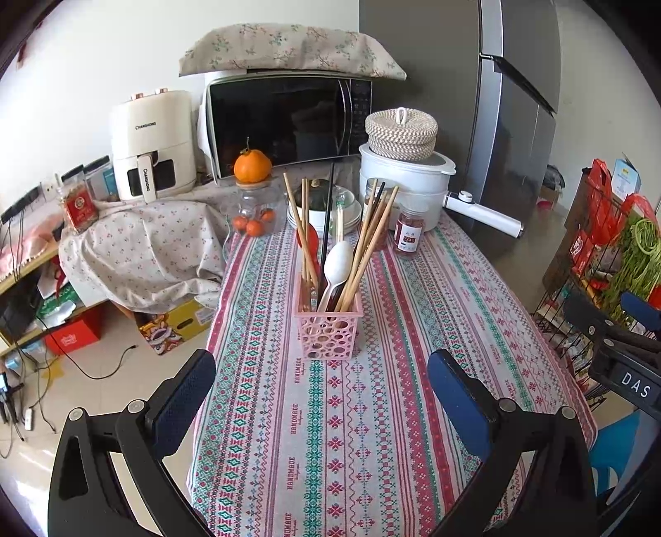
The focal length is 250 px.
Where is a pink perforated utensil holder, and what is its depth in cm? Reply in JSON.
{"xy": [329, 331], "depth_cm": 29.7}
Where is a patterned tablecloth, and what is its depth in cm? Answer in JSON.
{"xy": [372, 413], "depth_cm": 27.7}
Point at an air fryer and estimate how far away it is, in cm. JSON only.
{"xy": [151, 145], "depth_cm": 43.9}
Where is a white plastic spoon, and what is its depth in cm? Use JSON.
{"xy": [338, 264], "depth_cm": 29.6}
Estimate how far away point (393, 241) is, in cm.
56.2
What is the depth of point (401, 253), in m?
0.505
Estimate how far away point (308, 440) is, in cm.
25.1
